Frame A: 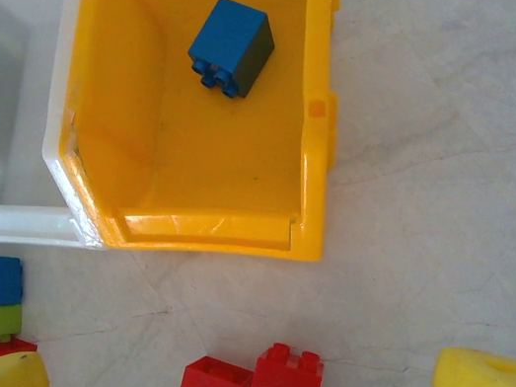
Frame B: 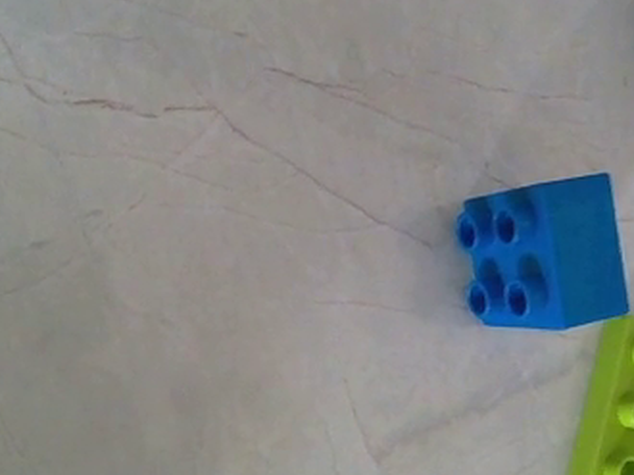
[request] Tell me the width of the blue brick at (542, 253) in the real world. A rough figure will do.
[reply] 3 centimetres
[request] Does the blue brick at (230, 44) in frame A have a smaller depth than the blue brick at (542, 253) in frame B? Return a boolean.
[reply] false
